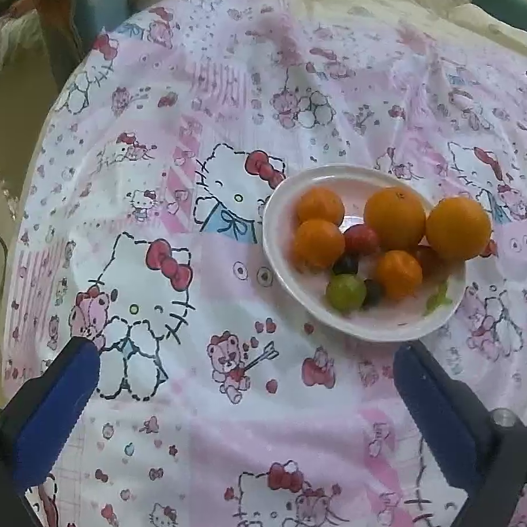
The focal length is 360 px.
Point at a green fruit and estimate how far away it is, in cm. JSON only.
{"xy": [347, 288], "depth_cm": 26.8}
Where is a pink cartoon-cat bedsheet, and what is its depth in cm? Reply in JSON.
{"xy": [241, 439], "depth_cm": 20.4}
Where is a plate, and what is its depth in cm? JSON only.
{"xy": [423, 312], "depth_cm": 26.9}
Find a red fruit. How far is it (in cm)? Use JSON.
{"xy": [363, 242], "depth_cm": 29.4}
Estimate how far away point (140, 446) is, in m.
0.189
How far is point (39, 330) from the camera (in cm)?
25.2
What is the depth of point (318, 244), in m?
0.282
